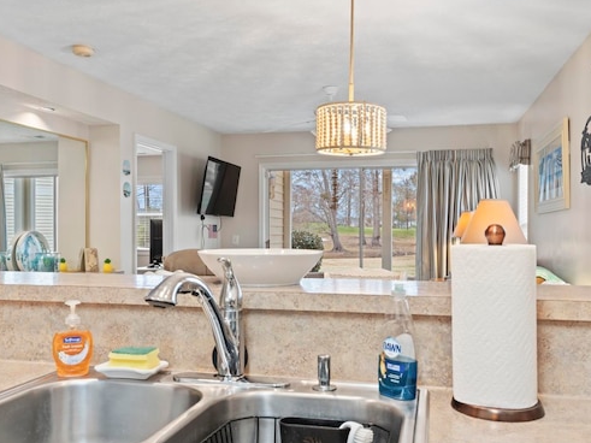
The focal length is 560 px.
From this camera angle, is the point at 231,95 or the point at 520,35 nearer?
the point at 520,35

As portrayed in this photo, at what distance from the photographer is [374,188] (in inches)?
297

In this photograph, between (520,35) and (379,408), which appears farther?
(520,35)

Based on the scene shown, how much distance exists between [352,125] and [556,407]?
85.1 inches

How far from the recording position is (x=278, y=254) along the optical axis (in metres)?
1.22

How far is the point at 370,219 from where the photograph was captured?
300 inches

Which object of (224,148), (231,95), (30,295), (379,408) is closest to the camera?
(379,408)

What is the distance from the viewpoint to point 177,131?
585 cm

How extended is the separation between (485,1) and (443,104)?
2.41 meters

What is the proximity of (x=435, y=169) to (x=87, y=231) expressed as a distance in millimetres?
3855

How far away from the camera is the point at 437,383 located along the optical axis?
1.11m

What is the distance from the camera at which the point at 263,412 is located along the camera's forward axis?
106 centimetres

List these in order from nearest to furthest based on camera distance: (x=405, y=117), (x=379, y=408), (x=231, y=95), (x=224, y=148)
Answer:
(x=379, y=408) → (x=231, y=95) → (x=405, y=117) → (x=224, y=148)

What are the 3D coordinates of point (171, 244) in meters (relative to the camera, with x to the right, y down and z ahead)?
(-1.29, 0.24, 5.80)

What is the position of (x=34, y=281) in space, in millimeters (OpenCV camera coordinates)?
(-643, 147, 1375)

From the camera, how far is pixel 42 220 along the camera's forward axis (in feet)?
14.3

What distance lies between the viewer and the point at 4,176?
3.80 m

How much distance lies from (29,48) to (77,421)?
10.7 ft

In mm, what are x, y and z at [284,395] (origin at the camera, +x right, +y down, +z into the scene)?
(-21, 330, 1060)

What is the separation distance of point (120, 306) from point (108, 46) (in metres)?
2.88

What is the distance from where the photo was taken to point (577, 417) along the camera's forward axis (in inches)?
37.1

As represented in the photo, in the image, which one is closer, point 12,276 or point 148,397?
point 148,397

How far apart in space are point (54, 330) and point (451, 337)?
90 centimetres
